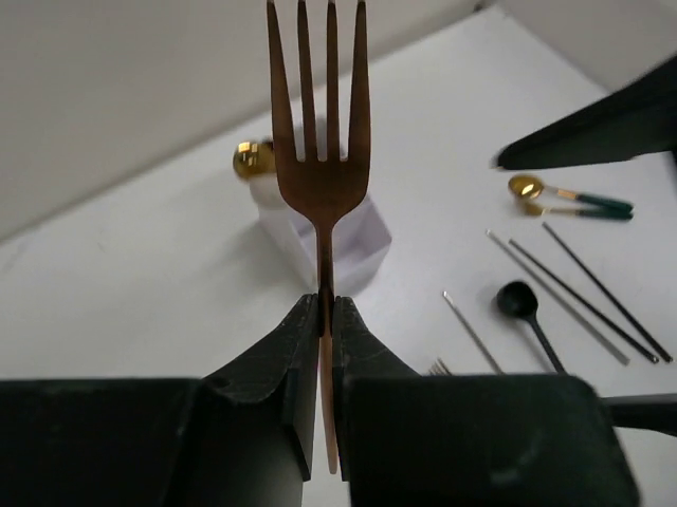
* **the spot at pixel (106, 356) observed depth:** 43.6 centimetres.
* **the spot at pixel (170, 19) vs the spot at pixel (447, 397) farther:** The spot at pixel (170, 19).
* **distance from camera to the spot at pixel (461, 252):** 54.3 centimetres.
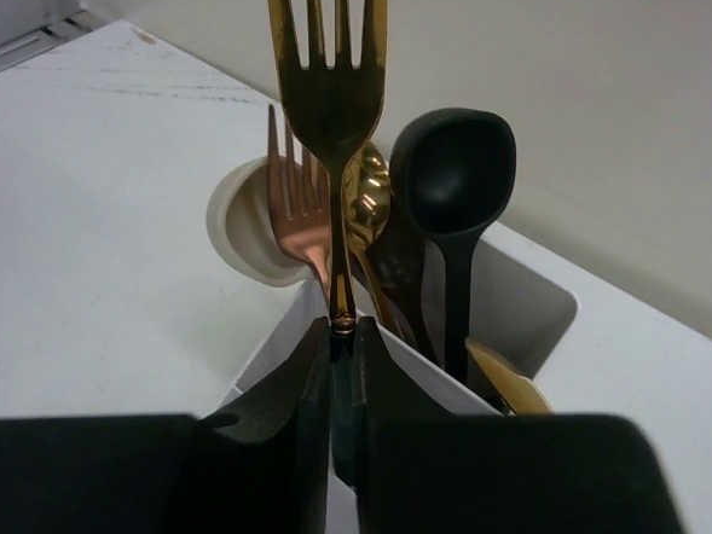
* **the spot at pixel (202, 314) observed depth:** 31.8 centimetres.
* **the spot at pixel (44, 221) vs the spot at pixel (382, 212) farther:** The spot at pixel (44, 221).
* **distance from camera to the spot at pixel (102, 42):** 50.9 centimetres.
